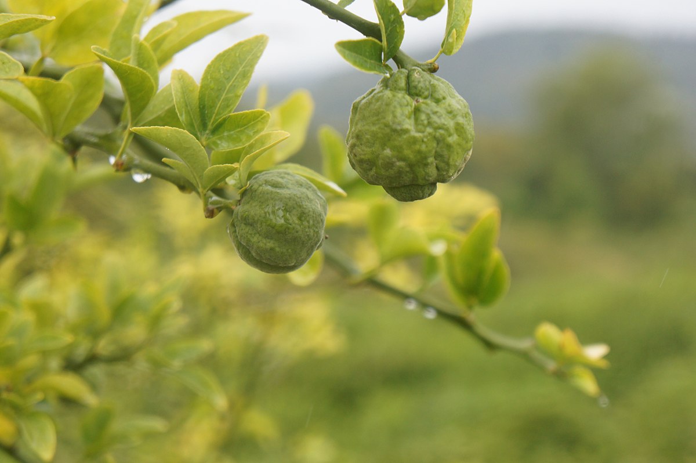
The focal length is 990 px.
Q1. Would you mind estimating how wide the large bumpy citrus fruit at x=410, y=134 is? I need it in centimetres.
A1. 4 cm

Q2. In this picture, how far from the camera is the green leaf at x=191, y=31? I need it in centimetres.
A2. 44 cm

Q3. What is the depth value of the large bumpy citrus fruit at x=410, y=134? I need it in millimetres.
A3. 349 mm

